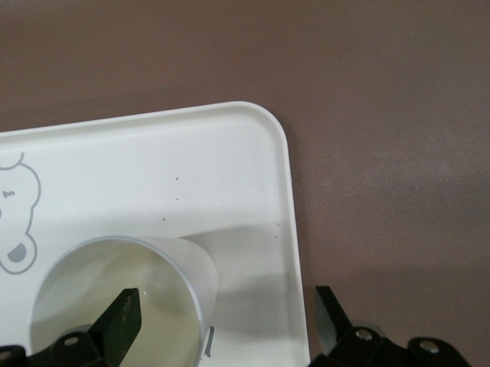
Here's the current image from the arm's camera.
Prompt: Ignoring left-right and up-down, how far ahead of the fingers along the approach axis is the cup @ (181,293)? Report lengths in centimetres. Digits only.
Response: 3.6

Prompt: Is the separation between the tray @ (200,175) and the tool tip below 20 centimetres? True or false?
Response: true

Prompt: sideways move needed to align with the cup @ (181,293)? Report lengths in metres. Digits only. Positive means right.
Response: -0.034

